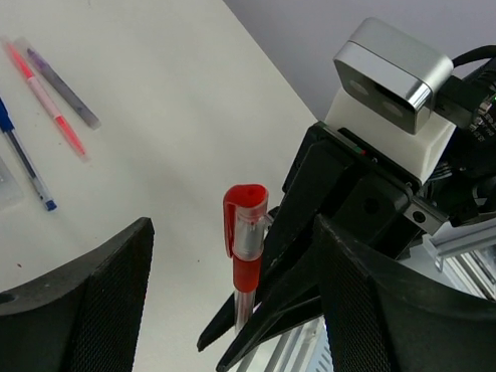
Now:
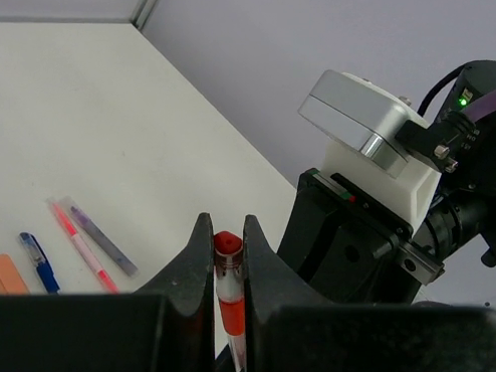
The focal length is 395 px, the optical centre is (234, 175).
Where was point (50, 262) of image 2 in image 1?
[4, 101]
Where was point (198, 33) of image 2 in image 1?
out of view
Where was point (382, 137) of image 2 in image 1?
moved
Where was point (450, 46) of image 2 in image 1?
out of view
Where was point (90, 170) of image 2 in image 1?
[50, 13]
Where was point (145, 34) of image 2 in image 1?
out of view
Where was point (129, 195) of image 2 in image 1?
[92, 46]
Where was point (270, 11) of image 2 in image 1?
out of view
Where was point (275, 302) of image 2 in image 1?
on the gripper
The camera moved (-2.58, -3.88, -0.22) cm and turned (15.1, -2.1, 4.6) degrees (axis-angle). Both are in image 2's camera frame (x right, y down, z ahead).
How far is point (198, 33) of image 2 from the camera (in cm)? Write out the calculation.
In image 1: out of view, so can't triangulate
Depth by eye ≈ 83.4 cm
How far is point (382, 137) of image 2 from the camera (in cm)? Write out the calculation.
In image 1: it moved, so can't triangulate
Depth by eye ≈ 15.0 cm
